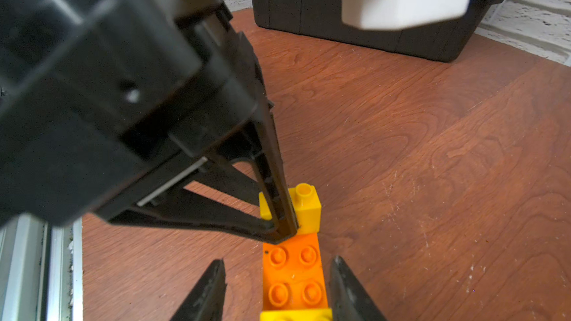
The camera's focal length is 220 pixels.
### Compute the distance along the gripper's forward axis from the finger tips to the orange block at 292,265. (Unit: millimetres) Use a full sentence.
The fingertips would draw level with the orange block at 292,265 after a forward move of 11 millimetres.

